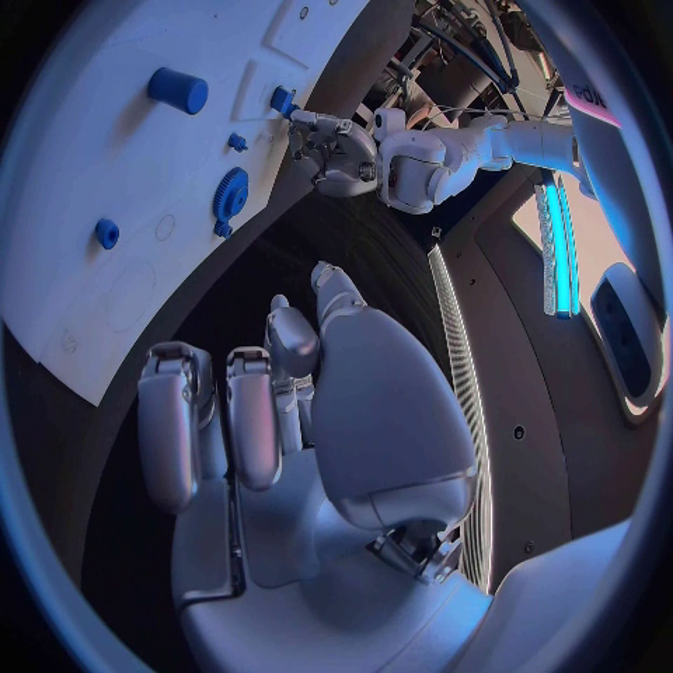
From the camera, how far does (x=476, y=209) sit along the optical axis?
2.08 m

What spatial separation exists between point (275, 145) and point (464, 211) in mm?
3171

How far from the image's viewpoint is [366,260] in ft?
4.51

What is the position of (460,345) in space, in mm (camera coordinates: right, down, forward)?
(1262, 74, 1597)

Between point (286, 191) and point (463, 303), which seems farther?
point (463, 303)

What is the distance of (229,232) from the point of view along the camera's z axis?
22.9 centimetres

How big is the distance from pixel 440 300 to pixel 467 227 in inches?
42.33

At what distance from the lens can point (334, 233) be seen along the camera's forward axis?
1.24 meters

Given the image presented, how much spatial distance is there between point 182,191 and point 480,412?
5.739 feet

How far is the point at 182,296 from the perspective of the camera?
23.3 centimetres

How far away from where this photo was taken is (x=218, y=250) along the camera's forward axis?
0.28 metres

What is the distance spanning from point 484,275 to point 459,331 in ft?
2.03

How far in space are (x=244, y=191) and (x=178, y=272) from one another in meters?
0.12

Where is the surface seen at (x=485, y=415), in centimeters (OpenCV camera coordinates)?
(118.9, 49.3, 112.1)

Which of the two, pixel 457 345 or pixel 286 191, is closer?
pixel 286 191

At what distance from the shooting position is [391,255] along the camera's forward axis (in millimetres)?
1766

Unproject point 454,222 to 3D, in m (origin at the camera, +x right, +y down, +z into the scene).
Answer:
(1.885, -1.398, 2.328)

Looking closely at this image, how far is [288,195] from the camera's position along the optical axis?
18.26 inches

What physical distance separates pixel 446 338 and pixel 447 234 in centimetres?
155.7

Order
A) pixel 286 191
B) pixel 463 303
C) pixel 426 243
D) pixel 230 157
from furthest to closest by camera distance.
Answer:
pixel 426 243, pixel 463 303, pixel 286 191, pixel 230 157

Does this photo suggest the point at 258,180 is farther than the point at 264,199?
No

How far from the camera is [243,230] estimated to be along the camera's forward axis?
33.0cm

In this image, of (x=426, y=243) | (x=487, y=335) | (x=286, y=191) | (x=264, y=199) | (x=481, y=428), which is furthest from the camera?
(x=426, y=243)
